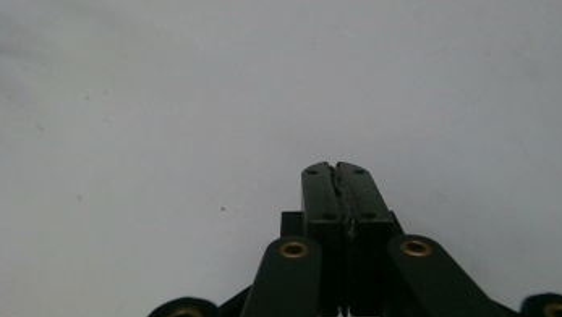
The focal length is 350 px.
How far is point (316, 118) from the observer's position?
0.176 m

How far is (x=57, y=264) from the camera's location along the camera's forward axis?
0.150 meters

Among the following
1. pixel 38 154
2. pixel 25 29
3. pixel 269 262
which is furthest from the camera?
pixel 25 29

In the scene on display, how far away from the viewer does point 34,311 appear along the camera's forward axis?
14.0 centimetres

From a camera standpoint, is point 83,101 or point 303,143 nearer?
point 303,143

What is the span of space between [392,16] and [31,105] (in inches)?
8.42

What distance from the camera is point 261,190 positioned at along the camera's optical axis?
0.517ft

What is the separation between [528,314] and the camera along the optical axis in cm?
5.0

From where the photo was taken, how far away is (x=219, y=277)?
13.9 cm

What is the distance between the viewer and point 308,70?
0.639 ft

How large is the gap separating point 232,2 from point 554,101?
0.642 ft

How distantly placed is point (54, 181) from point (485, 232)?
0.194 m

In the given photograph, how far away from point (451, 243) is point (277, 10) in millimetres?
172

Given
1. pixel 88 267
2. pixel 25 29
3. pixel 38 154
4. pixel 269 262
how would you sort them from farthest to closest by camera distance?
pixel 25 29, pixel 38 154, pixel 88 267, pixel 269 262

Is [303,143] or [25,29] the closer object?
[303,143]

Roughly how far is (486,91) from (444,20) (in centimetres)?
5.9

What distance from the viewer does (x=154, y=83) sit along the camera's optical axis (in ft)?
0.661

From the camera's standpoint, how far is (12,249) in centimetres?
15.5

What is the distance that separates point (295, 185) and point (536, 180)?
0.105m

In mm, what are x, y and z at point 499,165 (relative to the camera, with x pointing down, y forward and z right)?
(3, 151, 98)

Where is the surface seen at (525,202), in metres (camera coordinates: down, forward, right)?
(0.019, 0.140, 0.103)

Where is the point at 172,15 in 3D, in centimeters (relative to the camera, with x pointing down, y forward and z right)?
(-9.3, 23.4, -7.0)

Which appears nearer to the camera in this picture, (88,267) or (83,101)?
(88,267)
